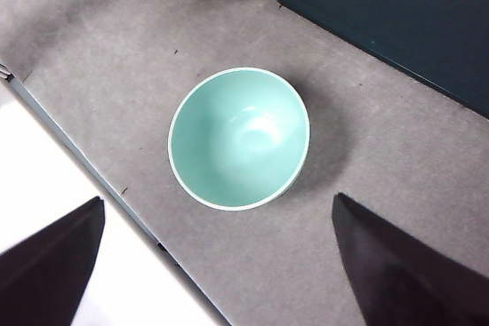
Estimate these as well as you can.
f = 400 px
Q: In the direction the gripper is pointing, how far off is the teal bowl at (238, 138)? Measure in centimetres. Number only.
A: 24
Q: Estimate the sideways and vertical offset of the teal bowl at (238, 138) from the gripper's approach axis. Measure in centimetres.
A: 2 to the right / 9 down
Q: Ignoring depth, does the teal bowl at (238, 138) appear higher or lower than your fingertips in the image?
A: higher
